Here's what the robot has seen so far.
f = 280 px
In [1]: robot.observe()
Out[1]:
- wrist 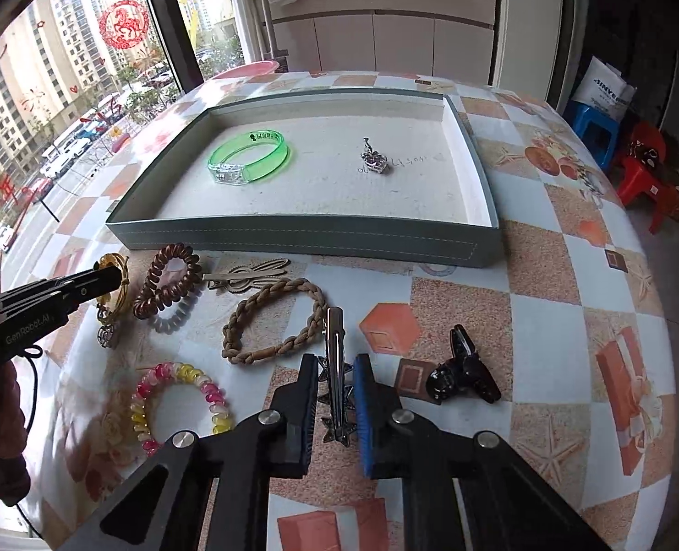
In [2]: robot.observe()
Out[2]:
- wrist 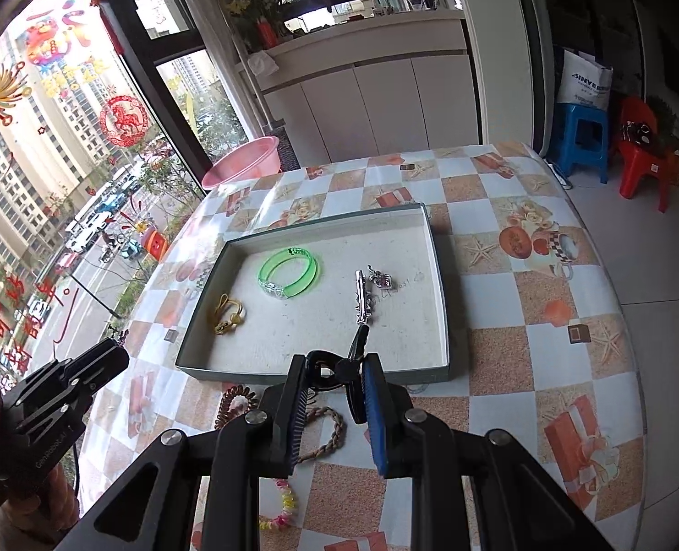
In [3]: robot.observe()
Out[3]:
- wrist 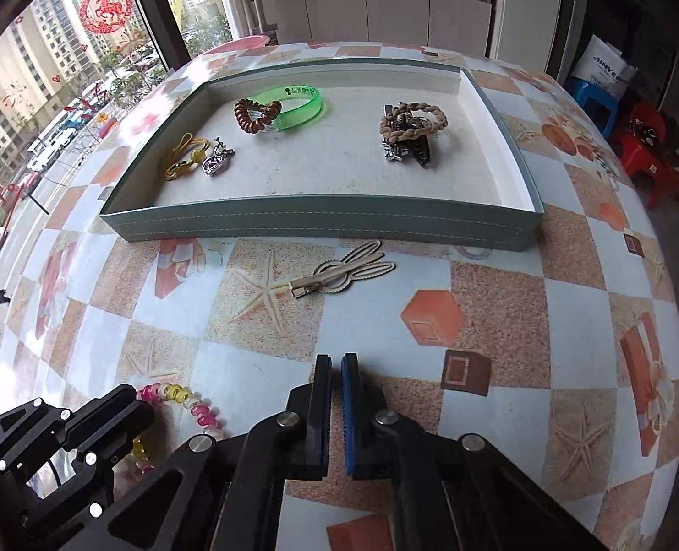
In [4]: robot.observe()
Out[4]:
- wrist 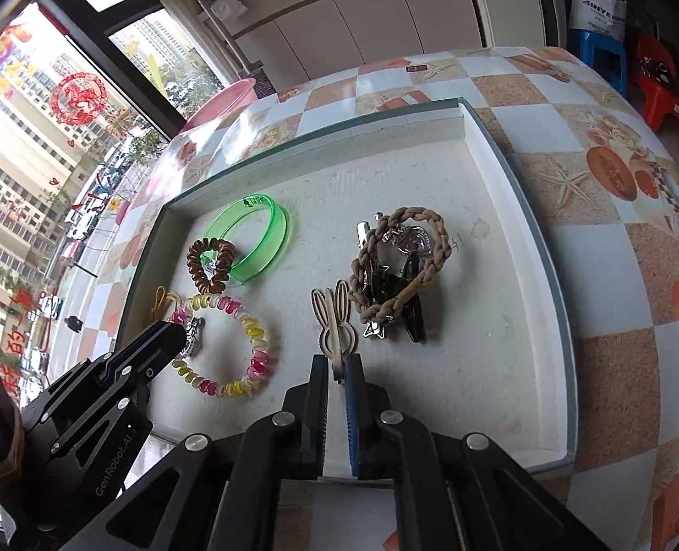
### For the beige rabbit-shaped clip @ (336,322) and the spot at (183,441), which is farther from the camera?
the beige rabbit-shaped clip @ (336,322)

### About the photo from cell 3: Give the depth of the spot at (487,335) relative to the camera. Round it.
roughly 5 in

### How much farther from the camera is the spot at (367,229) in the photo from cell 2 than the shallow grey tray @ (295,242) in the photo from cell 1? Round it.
8 in

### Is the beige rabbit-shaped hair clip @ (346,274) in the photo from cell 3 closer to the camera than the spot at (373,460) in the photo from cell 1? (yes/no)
no

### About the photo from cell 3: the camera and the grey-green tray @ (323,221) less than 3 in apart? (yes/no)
no

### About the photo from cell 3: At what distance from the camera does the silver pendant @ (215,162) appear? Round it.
roughly 8 in

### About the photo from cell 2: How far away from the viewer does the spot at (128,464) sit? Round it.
roughly 9 in

